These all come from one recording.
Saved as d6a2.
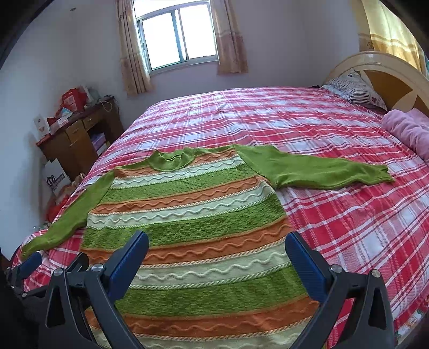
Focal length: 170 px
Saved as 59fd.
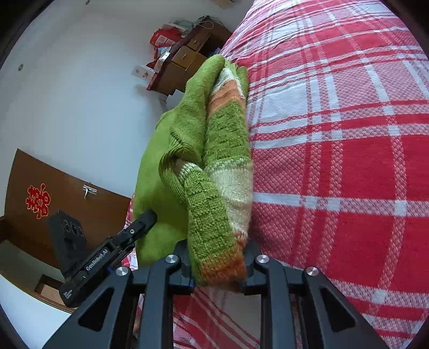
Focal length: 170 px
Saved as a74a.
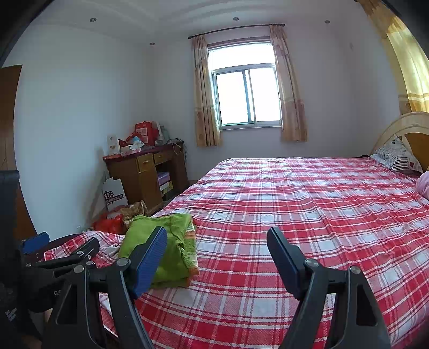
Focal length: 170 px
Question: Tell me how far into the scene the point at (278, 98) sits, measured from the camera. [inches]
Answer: 77.3 inches

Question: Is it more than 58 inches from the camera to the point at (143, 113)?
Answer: yes

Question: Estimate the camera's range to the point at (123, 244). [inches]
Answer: 14.5 inches

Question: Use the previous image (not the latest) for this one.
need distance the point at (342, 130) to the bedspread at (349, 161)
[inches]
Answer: 0.8 inches

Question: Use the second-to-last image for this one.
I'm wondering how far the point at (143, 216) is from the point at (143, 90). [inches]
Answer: 71.1 inches

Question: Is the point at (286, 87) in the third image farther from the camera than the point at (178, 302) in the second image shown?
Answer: yes

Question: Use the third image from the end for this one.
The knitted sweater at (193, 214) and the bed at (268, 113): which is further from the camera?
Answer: the bed

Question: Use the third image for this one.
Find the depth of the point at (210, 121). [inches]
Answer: 87.7 inches

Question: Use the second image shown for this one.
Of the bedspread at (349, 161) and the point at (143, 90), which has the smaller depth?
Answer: the bedspread at (349, 161)

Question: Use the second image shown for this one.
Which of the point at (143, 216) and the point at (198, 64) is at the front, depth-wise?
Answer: the point at (143, 216)

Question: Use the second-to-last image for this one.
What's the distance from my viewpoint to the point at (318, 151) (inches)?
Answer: 3.1 inches

